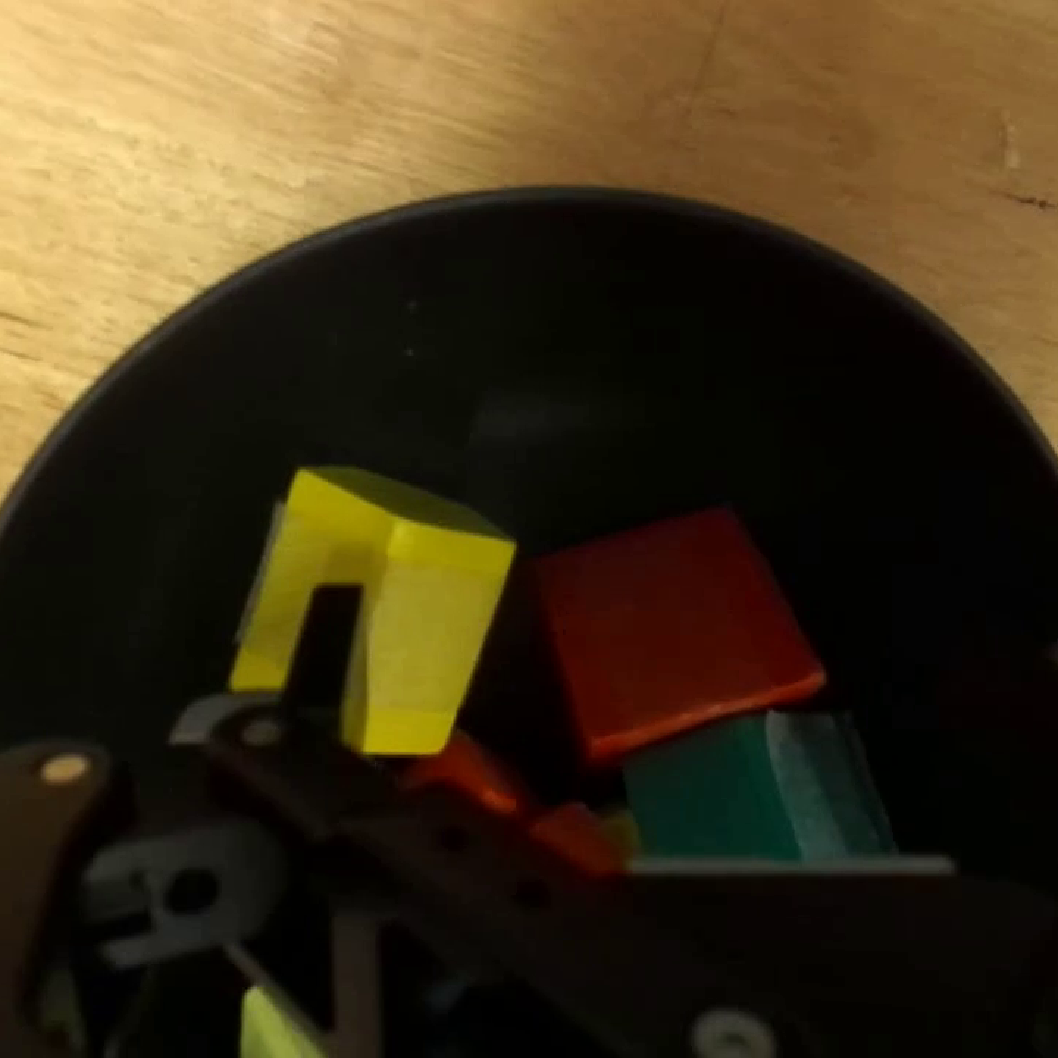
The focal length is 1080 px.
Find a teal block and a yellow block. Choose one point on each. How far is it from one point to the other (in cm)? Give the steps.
Teal block: pixel (742, 792), depth ≈ 17.7 cm
Yellow block: pixel (444, 625), depth ≈ 17.3 cm
Difference in the image plane ≈ 5.6 cm
Depth difference = 17.7 − 17.3 = 0.4 cm
Total distance = √(difference in the image plane² + depth difference²) = √(5.6² + 0.4²) = 5.6 cm
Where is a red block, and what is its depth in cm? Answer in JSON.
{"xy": [681, 634], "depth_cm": 19.0}
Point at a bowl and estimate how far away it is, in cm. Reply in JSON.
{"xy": [585, 340], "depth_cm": 18.5}
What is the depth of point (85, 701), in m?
0.173
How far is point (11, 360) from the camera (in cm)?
19.9
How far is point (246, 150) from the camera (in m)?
0.195
